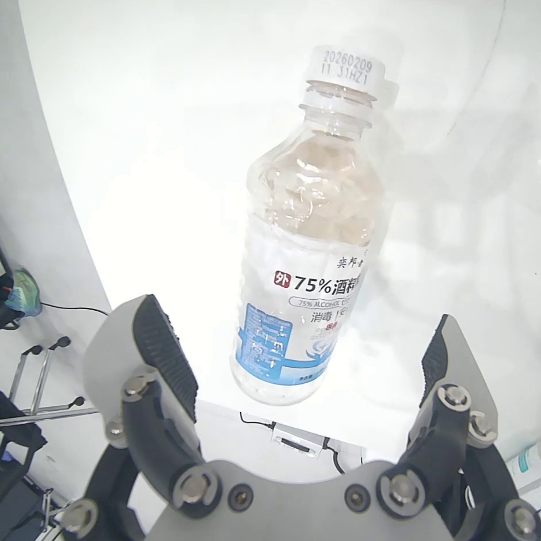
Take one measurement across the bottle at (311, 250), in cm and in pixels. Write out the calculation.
Real size ≈ 17.6 cm
Endpoints: (297, 403), (331, 46)
Size in pixels = √((331 − 297)² + (403 − 46)²) = 359 px
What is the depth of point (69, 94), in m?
0.169
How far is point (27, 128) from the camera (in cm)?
90.3
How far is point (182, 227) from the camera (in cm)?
20.0
